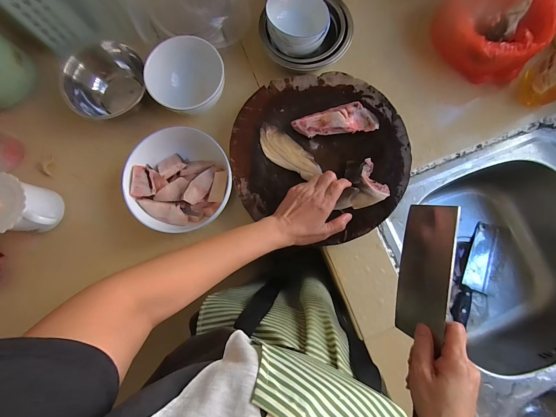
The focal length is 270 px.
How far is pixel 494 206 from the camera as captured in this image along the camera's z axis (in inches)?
25.92

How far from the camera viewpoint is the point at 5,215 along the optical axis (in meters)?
0.399

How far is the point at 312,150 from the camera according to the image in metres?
0.467

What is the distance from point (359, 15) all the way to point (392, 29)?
0.240ft

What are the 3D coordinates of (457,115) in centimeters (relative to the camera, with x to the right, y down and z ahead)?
(36.4, -18.8, 54.4)

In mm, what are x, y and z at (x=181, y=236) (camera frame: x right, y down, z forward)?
(-172, 50, 478)

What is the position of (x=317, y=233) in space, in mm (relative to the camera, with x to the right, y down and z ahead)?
(58, 37, 397)

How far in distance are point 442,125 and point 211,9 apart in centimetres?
50.0

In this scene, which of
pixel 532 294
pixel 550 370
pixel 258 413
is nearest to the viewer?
pixel 258 413

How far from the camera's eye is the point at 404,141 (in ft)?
1.533

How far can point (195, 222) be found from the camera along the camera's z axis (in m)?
0.463

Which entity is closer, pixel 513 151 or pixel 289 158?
pixel 289 158

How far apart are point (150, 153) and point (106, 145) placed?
0.390 ft

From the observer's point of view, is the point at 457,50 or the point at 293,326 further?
the point at 457,50

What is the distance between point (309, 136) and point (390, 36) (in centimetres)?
28.8

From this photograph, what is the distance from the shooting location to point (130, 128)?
1.691 ft

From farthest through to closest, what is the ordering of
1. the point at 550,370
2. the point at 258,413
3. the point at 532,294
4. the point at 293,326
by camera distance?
the point at 532,294, the point at 550,370, the point at 293,326, the point at 258,413

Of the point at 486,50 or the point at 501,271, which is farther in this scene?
the point at 501,271

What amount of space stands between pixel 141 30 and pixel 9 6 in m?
0.194

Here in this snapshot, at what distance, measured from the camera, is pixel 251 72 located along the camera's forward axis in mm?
539

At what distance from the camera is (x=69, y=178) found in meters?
0.512

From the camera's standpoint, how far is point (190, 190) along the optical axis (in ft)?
1.439

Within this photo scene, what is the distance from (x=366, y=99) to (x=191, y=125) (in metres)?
0.333
